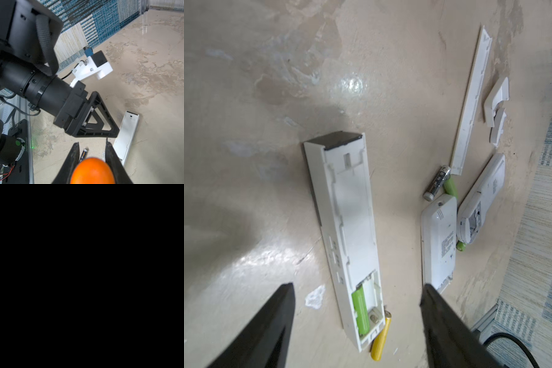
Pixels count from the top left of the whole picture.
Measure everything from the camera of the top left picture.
Tell me: the point at (5, 177) or the orange-handled screwdriver at (92, 170), which is nearer the camera? Tell me briefly.
The orange-handled screwdriver at (92, 170) is closest.
how far away is the point at (48, 169) from the camera in this shot
Tell me briefly.
25.3 centimeters.
how far apart the point at (5, 177) and the orange-handled screwdriver at (92, 170)
Tell me briefly.
I'd say 34.0 centimeters.
